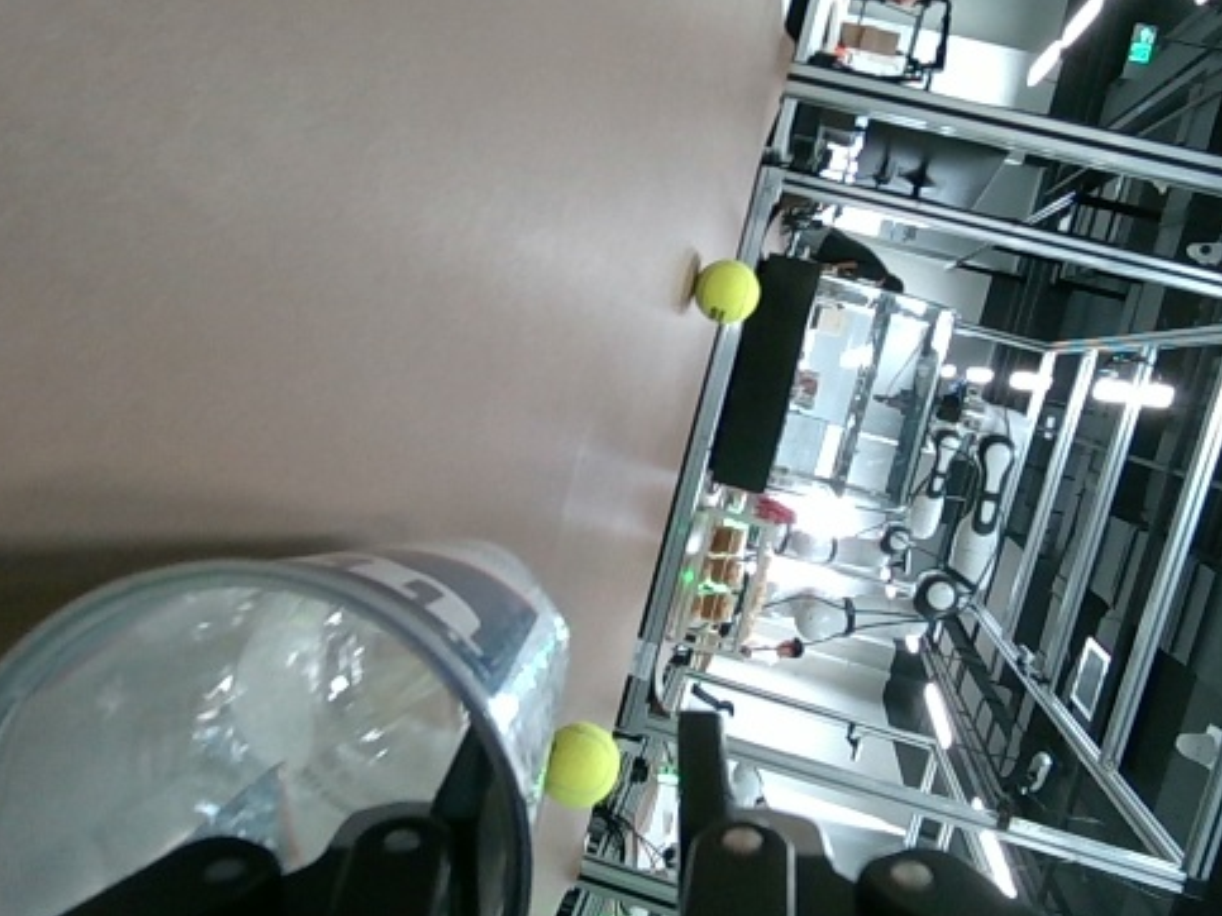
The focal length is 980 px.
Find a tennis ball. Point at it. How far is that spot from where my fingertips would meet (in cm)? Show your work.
Where the fingertips would meet: at (599, 801), depth: about 16.4 cm
Tennis ball: at (583, 767), depth: about 78.8 cm
Forward = object depth - fingertip depth = 78.8 - 16.4 = 62.4 cm
Right of the fingertips: about -5.2 cm
Down from the fingertips: about 20.9 cm
Total distance = sqrt(forward^2 + right^2 + down^2) = sqrt(62.4^2 + (-5.2)^2 + 20.9^2) = 66.0 cm
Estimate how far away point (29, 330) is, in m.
0.15
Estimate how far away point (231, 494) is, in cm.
22.4
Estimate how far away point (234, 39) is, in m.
0.18
